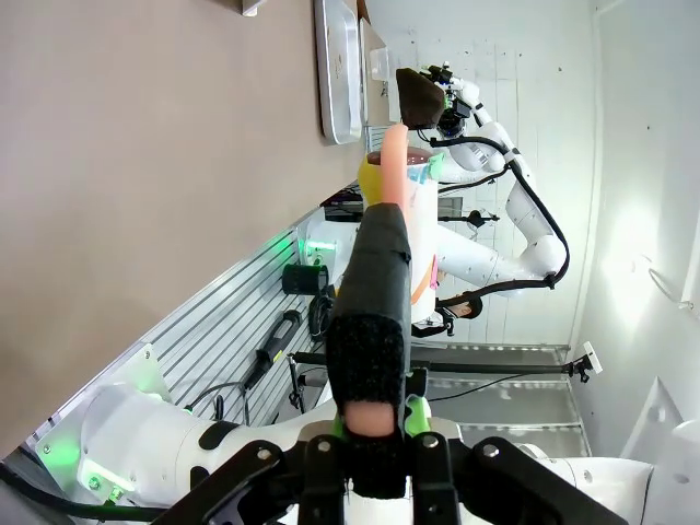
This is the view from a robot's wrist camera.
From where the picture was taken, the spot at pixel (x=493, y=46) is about 332.8 cm away.
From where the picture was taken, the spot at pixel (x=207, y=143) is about 41.6 cm away.
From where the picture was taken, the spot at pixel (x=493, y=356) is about 425.6 cm away.
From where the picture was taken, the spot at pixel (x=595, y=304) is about 356.9 cm away.
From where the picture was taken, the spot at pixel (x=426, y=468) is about 9.0 cm away.
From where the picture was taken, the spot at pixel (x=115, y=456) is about 36.5 cm away.
